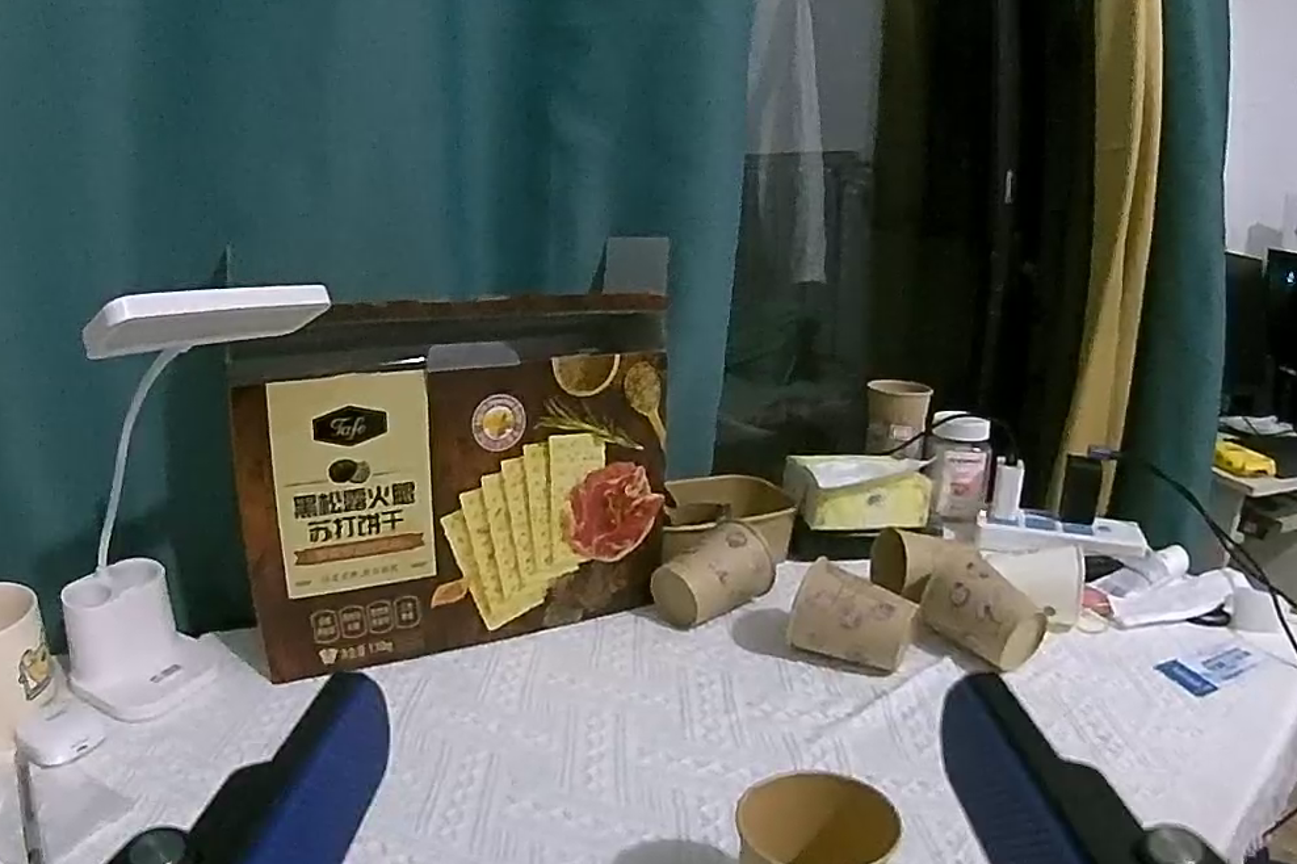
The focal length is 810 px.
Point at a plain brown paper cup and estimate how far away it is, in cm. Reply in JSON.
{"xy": [842, 612], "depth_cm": 56.3}
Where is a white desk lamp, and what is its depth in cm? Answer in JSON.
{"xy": [134, 666], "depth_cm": 46.3}
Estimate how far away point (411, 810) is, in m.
0.405
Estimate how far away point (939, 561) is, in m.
0.629
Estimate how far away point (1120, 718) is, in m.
0.491
